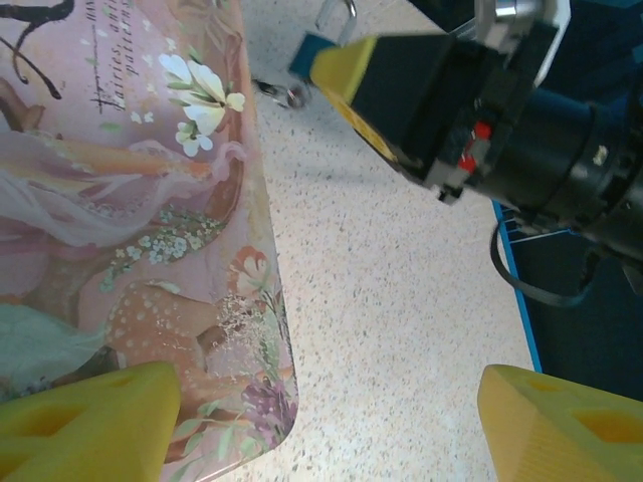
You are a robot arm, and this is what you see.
Along the camera's viewing axis, pixel <301, 131> is 310 mm out.
Along the camera's viewing axis, pixel <456, 346> is 417 mm out.
Along the camera's viewing axis, pixel <618, 276> is 568 mm out.
Along the camera's viewing axis, pixel <7, 258> is 80 mm out.
Along the camera's viewing axis, pixel <270, 468> is 219 mm out.
